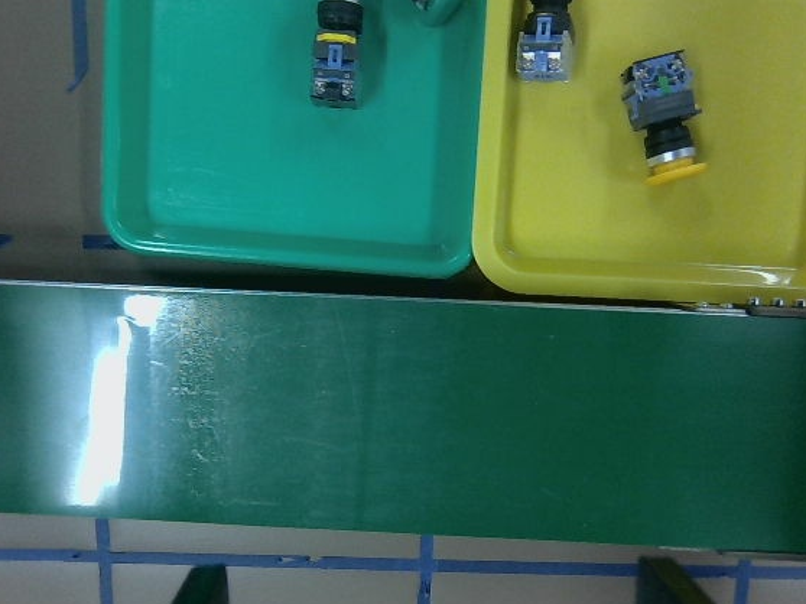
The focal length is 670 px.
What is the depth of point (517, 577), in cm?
50.3
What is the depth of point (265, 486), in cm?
42.2
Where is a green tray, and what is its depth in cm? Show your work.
Pixel: (226, 168)
Edge pixels: (105, 124), (476, 134)
Apparent size = sqrt((476 - 105)**2 + (134 - 124)**2) = 371 px
Actual size ~ 24.4 cm
Depth = focal length * actual size / apparent size = 670 * 24.4 / 371 = 44.1 cm
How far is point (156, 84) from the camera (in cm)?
45.5
